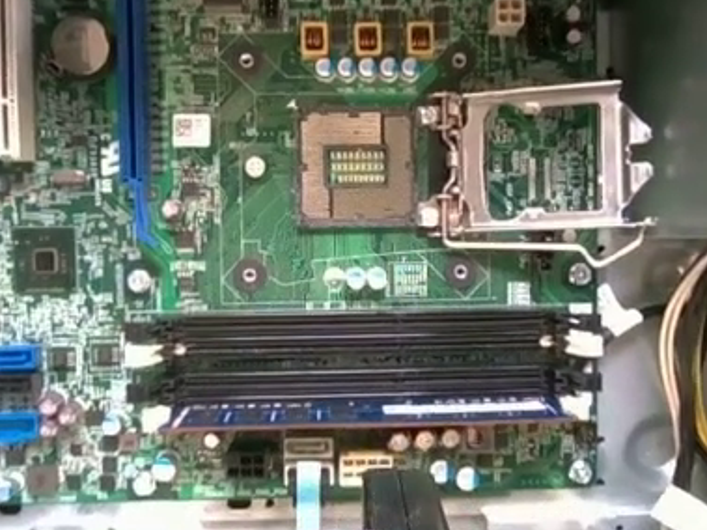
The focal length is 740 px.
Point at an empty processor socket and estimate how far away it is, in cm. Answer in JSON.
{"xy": [362, 168], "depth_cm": 26.1}
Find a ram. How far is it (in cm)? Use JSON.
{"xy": [364, 409], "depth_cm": 25.0}
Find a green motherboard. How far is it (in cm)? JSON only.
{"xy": [235, 88], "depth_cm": 26.0}
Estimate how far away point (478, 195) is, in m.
0.255
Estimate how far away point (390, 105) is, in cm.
26.1
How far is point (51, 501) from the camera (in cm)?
26.3
